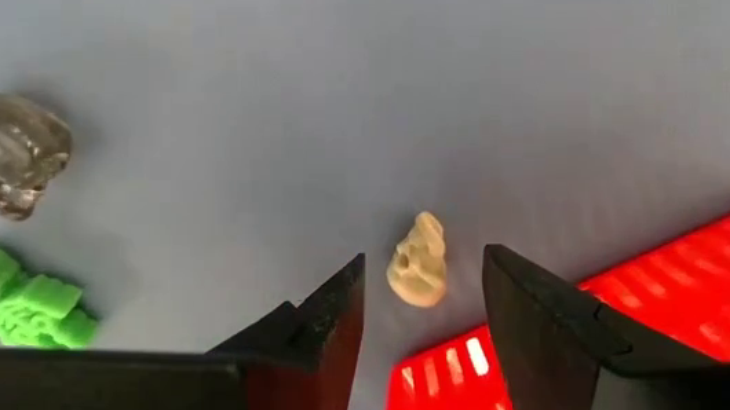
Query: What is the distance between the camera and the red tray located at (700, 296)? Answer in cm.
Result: The depth is 10.6 cm.
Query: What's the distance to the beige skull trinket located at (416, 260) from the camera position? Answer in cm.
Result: 10.8 cm.
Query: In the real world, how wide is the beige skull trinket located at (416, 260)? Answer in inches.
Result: It measures about 0.5 in.
